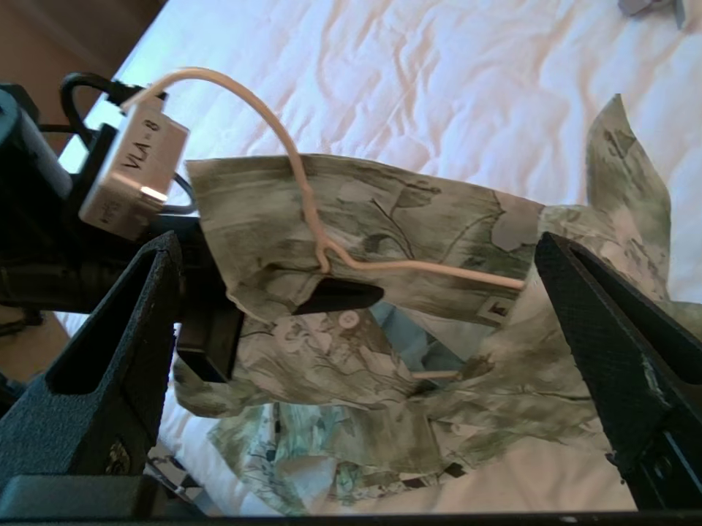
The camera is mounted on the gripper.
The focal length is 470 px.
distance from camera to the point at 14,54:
132 centimetres
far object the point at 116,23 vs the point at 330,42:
The point at 116,23
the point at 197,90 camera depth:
79 centimetres
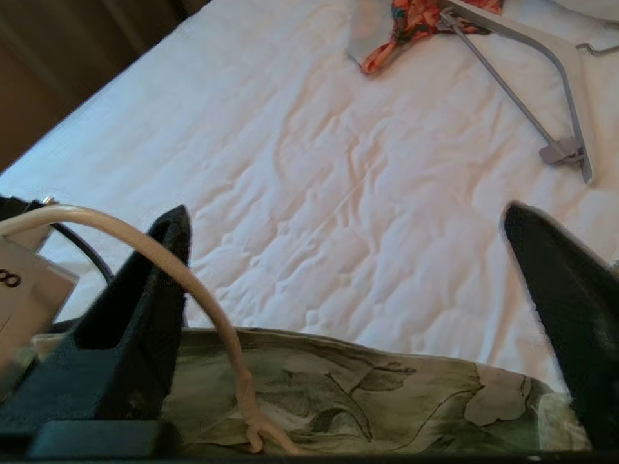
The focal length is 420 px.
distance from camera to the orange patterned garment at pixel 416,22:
71 centimetres
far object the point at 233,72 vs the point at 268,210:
The point at 233,72
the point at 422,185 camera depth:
60 centimetres
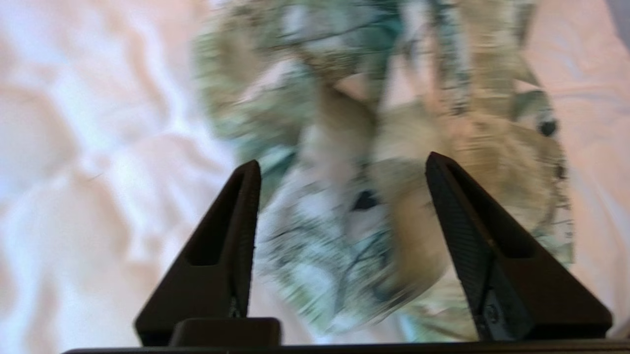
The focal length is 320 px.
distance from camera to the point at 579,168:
32 centimetres
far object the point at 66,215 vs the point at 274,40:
The point at 274,40
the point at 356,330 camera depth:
23 centimetres
